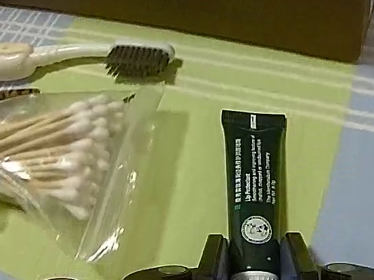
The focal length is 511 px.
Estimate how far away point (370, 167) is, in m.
0.191
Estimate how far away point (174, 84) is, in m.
0.223
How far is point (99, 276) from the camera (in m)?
0.178
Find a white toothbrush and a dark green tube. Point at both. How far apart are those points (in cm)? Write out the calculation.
White toothbrush: pixel (63, 57), depth ≈ 23.4 cm
Dark green tube: pixel (253, 185), depth ≈ 17.0 cm
Difference across the image ≈ 10.6 cm
Depth difference = 23.4 − 17.0 = 6.4 cm
Straight-line distance = √(difference across the image² + depth difference²) = √(10.6² + 6.4²) = 12.4 cm
